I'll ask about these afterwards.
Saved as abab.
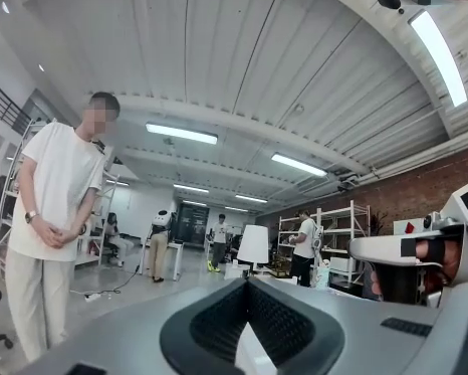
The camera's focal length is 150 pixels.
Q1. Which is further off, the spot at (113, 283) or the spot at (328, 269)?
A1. That would be the spot at (113, 283).

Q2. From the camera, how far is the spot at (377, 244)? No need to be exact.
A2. 0.1 metres or so.

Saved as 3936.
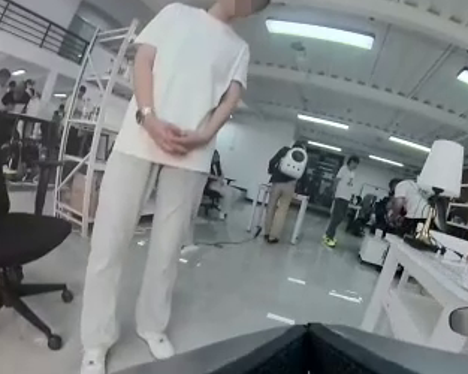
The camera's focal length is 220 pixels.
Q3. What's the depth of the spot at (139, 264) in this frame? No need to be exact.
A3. Estimated at 1.8 metres.

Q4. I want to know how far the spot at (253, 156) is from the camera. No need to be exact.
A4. Roughly 5.7 metres.

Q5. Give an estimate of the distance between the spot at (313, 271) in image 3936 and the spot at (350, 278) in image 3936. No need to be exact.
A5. Roughly 0.5 metres.

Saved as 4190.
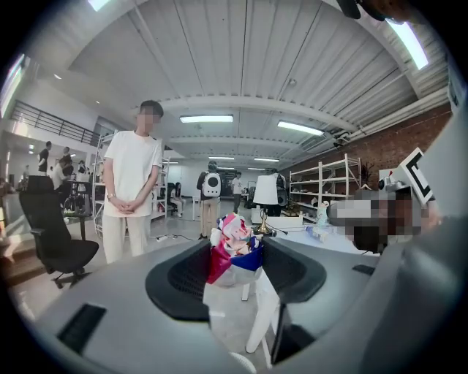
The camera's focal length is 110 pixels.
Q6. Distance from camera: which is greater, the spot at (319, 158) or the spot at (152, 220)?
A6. The spot at (319, 158) is deeper.

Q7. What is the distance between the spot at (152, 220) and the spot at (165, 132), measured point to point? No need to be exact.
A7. It comes to 2.9 metres.

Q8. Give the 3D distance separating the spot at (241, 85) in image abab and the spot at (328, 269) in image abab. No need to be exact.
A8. Around 2.2 metres, point to point.

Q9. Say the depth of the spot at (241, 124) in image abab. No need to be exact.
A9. Close to 2.3 metres.

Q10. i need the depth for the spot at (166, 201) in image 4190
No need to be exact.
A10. Around 3.5 metres.

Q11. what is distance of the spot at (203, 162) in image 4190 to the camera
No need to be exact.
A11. 5.2 metres from the camera.

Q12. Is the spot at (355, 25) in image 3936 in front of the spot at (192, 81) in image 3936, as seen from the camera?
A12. no

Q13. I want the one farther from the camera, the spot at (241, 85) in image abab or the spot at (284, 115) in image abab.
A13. Farther: the spot at (284, 115) in image abab

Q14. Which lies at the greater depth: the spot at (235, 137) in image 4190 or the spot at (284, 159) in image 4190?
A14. Looks like the spot at (284, 159) in image 4190.

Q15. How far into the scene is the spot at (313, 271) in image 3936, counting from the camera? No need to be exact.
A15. About 2.3 metres from the camera.

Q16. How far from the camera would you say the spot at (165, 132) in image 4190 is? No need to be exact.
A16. The camera is 3.3 metres from the spot at (165, 132) in image 4190.

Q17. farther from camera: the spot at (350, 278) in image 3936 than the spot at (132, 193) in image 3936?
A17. yes

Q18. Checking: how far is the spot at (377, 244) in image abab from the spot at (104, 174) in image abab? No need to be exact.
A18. My estimate is 3.6 metres.

